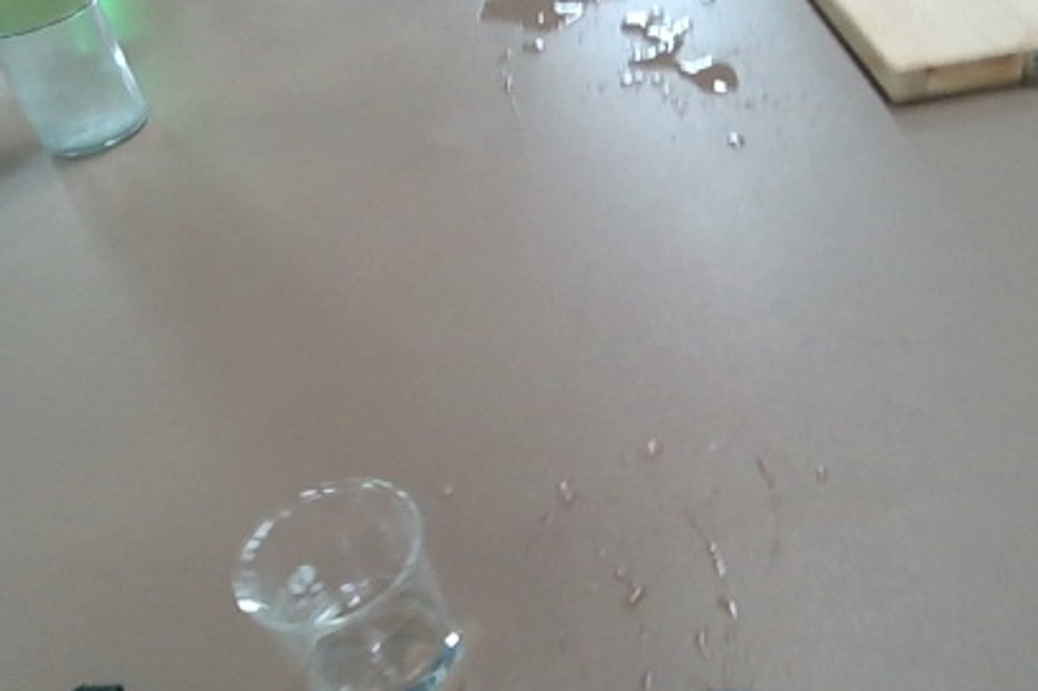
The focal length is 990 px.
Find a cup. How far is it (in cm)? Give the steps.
Pixel: (378, 654)
Edge pixels: (297, 658), (429, 567)
Apparent size = √((429 − 297)² + (658 − 567)²) = 160 px
Physical size ≈ 4.1 cm
Distance = focal length × physical size ÷ apparent size = 990 × 4.1 ÷ 160 = 25.4 cm
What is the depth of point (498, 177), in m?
0.497
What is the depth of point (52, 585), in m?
0.339
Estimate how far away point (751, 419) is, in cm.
33.3
